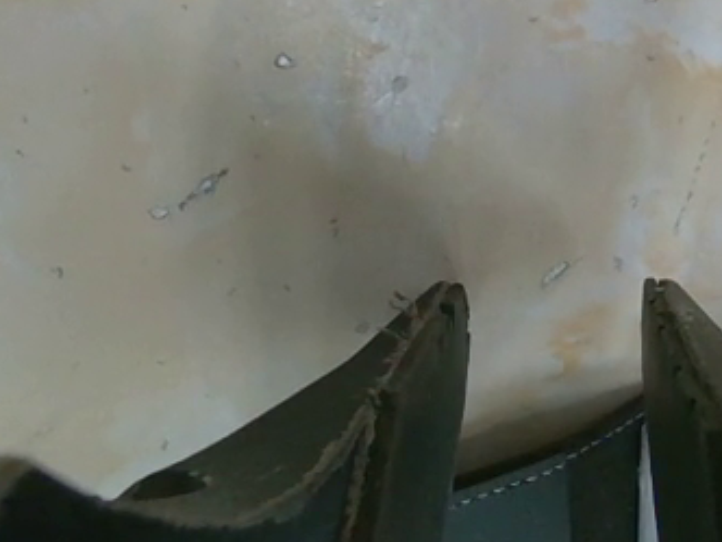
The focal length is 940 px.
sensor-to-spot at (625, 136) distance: 6.0 in
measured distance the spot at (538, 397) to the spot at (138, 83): 3.4 in
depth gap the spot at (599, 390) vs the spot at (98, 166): 1.8 in
